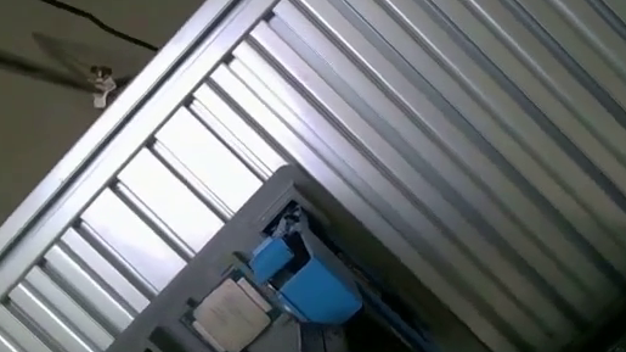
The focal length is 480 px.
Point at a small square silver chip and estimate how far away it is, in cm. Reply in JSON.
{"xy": [230, 316], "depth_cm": 31.9}
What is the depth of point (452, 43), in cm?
32.4
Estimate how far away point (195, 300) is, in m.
0.331
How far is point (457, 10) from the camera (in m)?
0.323
